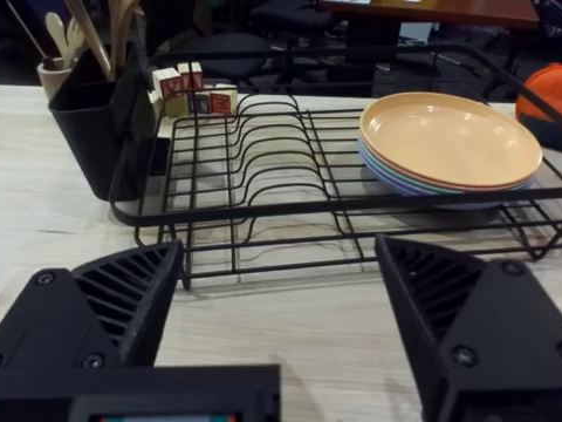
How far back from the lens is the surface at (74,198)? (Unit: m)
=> Its depth is about 0.450 m.
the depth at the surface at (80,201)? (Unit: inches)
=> Approximately 17.6 in.
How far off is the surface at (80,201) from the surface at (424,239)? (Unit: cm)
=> The distance is about 35.1 cm.
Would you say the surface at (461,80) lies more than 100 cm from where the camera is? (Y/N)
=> Y
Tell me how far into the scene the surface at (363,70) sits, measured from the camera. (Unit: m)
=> I'd estimate 1.585 m.
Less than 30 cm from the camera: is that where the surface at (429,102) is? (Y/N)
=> N
